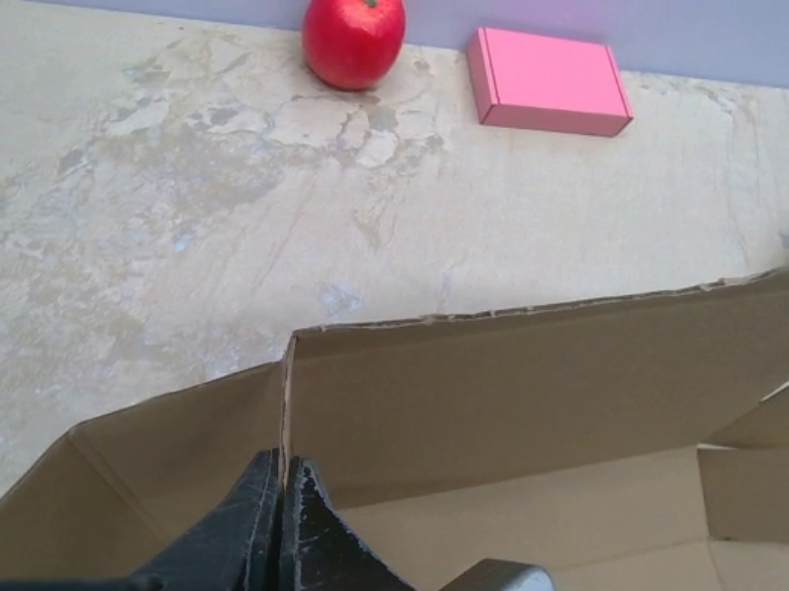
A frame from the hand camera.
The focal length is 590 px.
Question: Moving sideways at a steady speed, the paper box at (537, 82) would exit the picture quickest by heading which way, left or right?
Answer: right

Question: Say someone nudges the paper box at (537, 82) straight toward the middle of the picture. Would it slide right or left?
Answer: left

